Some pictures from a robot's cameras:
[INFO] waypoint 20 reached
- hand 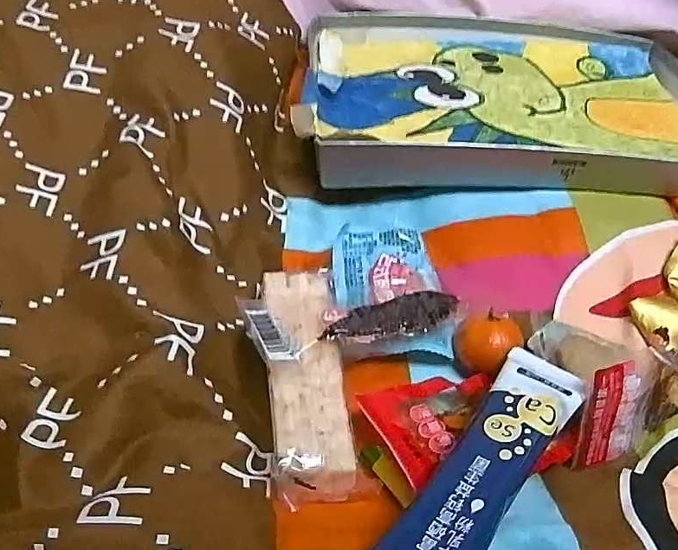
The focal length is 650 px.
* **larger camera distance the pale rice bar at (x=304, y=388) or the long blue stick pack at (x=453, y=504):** the pale rice bar
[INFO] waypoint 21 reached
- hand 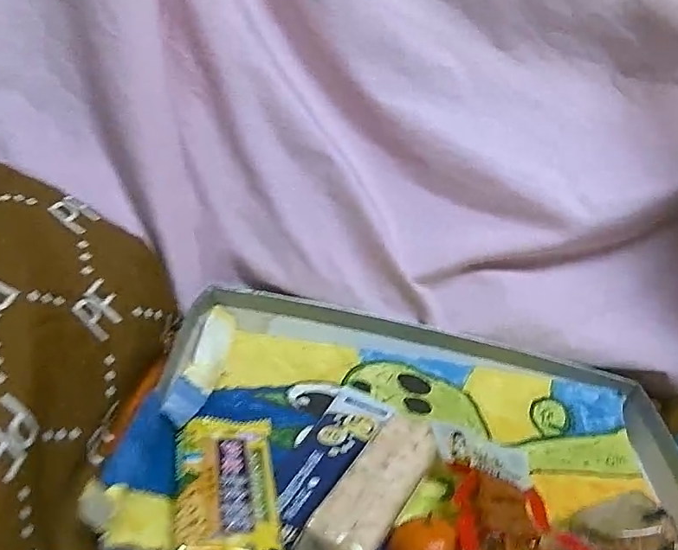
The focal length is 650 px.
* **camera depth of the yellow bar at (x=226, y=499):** 302 mm
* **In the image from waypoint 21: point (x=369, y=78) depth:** 462 mm
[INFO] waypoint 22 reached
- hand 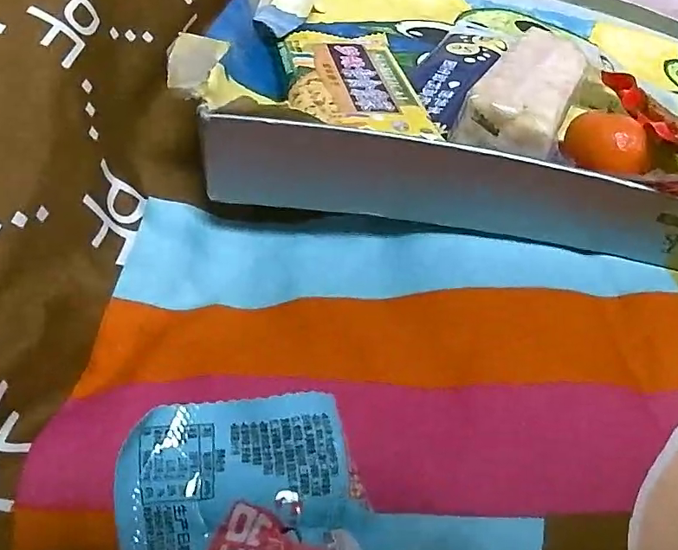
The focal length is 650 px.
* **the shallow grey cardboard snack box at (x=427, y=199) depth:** 217 mm
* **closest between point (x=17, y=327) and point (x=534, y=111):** point (x=17, y=327)
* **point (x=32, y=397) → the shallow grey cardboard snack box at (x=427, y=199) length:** 139 mm
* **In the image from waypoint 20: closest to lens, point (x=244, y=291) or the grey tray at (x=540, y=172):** point (x=244, y=291)
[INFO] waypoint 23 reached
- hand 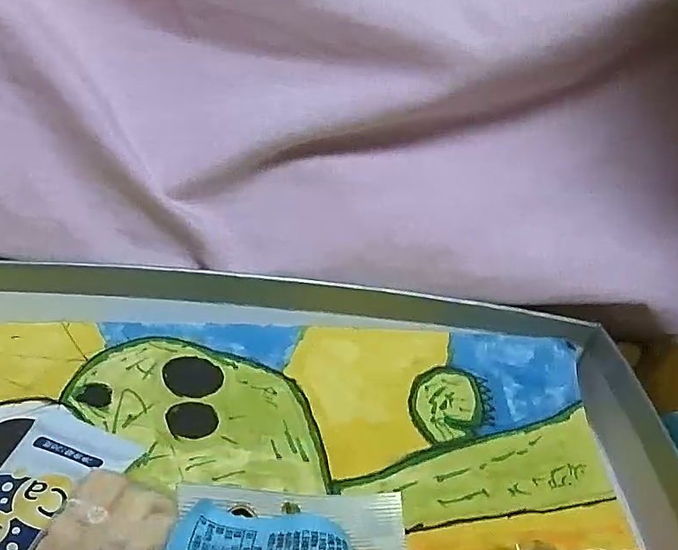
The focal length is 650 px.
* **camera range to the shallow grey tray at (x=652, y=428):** 247 mm
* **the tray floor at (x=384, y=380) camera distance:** 274 mm
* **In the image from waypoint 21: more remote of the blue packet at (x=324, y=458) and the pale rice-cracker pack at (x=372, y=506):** the blue packet
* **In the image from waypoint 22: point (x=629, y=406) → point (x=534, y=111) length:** 109 mm
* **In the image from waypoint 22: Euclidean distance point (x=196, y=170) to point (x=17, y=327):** 99 mm
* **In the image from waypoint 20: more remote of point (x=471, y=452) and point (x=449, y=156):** point (x=449, y=156)
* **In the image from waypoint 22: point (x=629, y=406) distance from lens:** 181 mm
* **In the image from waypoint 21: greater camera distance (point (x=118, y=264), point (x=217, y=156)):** point (x=217, y=156)
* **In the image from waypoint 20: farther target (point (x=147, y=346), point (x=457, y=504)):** point (x=147, y=346)
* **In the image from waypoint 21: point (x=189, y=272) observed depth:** 447 mm
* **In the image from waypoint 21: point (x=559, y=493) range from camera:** 387 mm
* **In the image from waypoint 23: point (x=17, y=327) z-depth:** 260 mm
